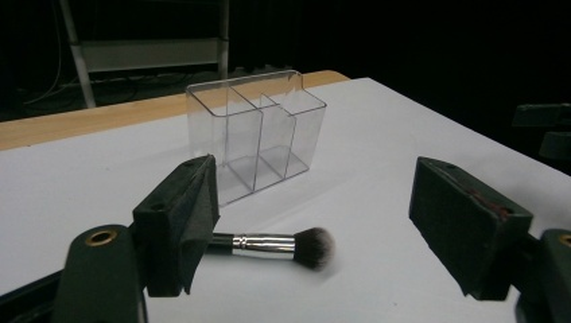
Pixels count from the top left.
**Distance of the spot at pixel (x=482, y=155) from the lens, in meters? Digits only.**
0.450

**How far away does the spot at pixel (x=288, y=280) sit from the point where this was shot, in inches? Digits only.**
9.2

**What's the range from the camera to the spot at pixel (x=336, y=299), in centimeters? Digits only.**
22.8

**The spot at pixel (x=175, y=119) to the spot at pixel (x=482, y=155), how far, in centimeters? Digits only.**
46.1

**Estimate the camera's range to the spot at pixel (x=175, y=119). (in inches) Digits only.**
15.7

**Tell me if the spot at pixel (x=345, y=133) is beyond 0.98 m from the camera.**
no

